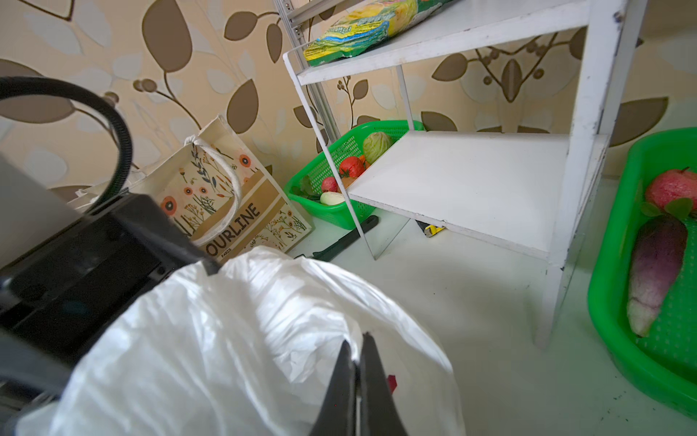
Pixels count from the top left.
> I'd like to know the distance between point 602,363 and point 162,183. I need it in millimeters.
632 millimeters
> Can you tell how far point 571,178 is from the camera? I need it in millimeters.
163 millimeters
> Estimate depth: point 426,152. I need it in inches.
16.0 inches
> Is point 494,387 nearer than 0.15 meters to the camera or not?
No
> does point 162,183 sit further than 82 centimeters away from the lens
No
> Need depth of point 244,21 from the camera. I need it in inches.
26.5 inches
